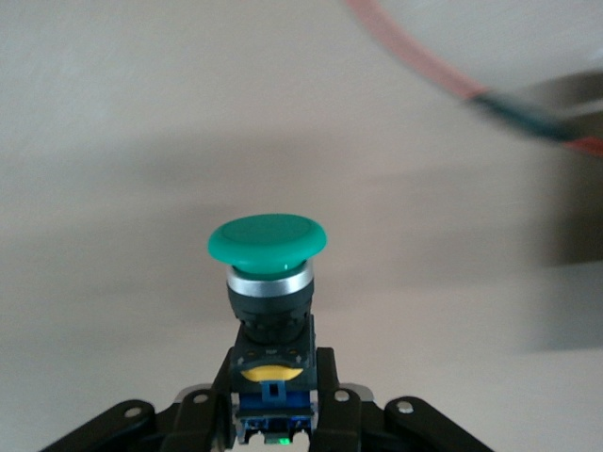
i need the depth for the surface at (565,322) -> 0.251 m
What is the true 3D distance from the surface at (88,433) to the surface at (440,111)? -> 0.210 m
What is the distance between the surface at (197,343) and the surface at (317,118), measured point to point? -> 0.188 m
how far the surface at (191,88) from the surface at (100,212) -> 0.104 m
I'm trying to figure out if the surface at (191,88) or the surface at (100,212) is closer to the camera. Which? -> the surface at (191,88)
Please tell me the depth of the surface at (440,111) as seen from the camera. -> 0.203 m
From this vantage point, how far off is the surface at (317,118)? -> 0.209 m
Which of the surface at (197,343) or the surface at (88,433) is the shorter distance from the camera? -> the surface at (88,433)
